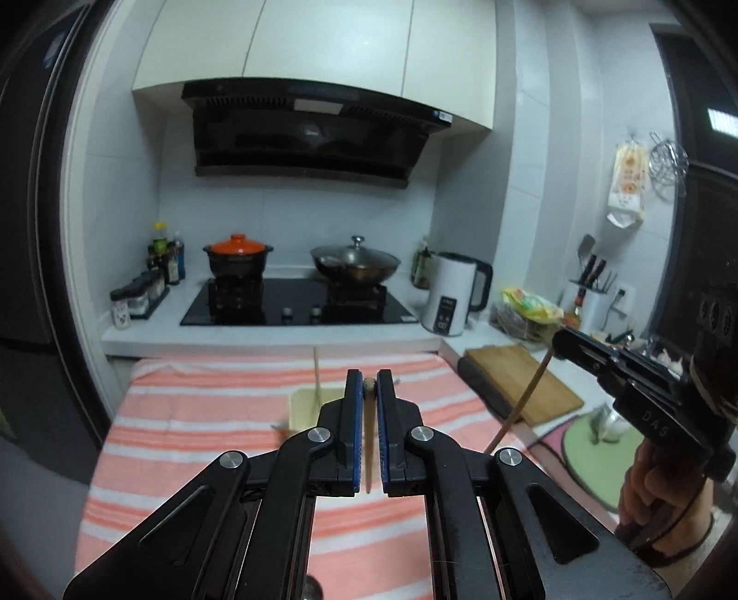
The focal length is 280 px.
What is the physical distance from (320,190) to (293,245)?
0.267 meters

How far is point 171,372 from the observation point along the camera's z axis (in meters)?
0.572

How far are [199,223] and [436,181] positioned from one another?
110.7 centimetres

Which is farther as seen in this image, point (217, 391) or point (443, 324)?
point (443, 324)

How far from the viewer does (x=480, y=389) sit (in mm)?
657

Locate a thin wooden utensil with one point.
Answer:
(369, 439)

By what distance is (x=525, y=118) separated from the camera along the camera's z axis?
2.426 feet

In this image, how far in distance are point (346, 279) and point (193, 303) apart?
527mm

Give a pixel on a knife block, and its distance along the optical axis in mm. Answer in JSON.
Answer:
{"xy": [591, 296], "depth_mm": 709}

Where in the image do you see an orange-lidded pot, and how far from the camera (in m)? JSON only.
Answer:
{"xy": [237, 259], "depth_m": 0.824}

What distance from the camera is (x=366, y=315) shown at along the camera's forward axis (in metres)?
0.944

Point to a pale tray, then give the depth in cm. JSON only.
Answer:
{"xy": [305, 408], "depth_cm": 45.4}

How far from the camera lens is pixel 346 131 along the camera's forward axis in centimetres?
90.0

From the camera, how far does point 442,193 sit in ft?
4.023

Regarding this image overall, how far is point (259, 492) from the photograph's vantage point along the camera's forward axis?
56 millimetres

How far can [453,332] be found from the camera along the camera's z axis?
864 millimetres

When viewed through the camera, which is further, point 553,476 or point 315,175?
point 315,175

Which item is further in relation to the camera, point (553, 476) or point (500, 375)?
point (500, 375)

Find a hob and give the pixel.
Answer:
(294, 301)

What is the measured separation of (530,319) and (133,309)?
1.269m

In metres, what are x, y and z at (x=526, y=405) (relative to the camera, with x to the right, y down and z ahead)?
(0.356, 0.223, 0.531)

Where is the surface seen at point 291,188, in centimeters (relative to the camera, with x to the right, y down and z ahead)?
(-31.2, -49.1, 110.1)

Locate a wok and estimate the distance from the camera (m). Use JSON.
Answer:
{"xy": [355, 266], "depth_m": 0.879}
